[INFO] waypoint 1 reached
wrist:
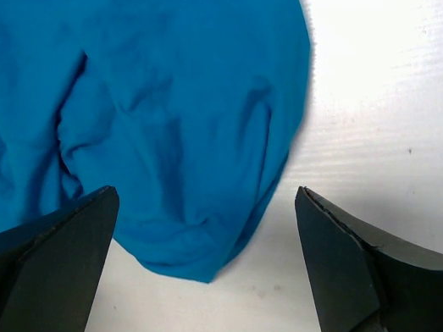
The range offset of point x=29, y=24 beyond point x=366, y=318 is 206 mm.
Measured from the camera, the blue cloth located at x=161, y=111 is 263 mm away.
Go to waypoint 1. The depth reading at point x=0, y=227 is 368 mm.
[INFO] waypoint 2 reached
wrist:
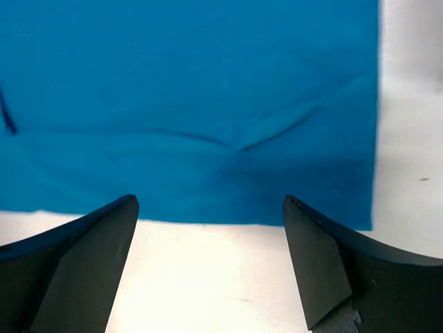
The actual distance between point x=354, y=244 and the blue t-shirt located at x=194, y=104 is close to 193 mm.
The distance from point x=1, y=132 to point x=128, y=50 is 226 mm.
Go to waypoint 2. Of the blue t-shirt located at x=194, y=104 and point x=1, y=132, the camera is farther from point x=1, y=132.
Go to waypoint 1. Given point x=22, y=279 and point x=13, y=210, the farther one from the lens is point x=13, y=210.
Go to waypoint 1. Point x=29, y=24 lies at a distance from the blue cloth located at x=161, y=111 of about 148 mm.
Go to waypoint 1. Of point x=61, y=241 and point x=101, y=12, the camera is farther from point x=101, y=12.
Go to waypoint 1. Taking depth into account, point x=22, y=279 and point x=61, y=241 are 19 mm apart.
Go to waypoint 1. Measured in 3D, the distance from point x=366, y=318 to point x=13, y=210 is 332 mm.
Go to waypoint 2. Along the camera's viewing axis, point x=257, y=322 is 304 mm out.
